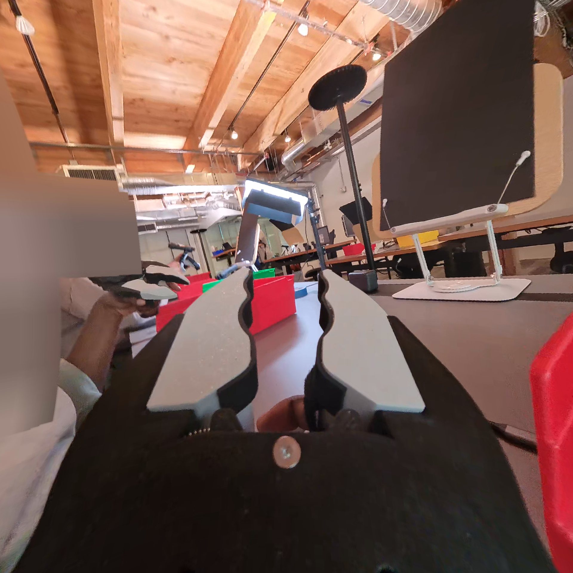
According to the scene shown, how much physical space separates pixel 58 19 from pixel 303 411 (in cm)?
391.8

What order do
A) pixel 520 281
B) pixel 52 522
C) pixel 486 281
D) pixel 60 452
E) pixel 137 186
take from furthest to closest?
pixel 137 186
pixel 486 281
pixel 520 281
pixel 60 452
pixel 52 522

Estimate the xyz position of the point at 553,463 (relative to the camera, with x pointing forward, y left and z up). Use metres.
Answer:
(0.084, -0.093, -0.062)

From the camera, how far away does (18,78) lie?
8.869 feet

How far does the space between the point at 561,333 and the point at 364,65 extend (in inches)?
189.97

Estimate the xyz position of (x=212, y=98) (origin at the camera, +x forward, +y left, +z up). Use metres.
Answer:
(3.401, 1.049, 2.653)

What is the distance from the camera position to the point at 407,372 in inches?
2.83

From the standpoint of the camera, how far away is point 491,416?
19.4 centimetres

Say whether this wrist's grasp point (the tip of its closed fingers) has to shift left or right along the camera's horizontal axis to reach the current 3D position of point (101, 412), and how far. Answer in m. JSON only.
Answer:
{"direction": "left", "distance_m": 0.046}

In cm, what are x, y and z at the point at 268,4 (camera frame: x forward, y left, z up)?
(196.4, 15.0, 230.0)

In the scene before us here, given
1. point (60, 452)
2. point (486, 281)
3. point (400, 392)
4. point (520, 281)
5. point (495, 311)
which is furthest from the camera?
point (486, 281)

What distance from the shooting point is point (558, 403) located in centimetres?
8.8

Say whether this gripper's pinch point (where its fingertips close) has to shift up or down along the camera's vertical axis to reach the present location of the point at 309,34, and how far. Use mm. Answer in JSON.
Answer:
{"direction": "up", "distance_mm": 3114}

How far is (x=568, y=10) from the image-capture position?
3.514m

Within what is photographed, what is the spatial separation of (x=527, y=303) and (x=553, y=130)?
0.267 m

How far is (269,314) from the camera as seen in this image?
56.9 cm

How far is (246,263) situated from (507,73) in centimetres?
113.4

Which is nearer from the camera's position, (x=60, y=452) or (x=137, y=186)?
(x=60, y=452)

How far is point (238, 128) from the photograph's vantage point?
4.656 m

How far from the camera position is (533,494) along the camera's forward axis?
13.7 centimetres

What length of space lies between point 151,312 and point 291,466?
0.471 m

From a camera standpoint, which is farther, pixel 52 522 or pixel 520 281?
pixel 520 281

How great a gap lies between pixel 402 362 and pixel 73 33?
4039 millimetres

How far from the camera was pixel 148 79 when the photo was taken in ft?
10.157

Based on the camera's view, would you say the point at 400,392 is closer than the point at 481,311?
Yes

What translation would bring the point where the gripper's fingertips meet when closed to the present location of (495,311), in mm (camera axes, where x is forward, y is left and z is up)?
(241, -336, -48)

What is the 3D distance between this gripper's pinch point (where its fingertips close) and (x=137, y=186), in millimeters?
5226
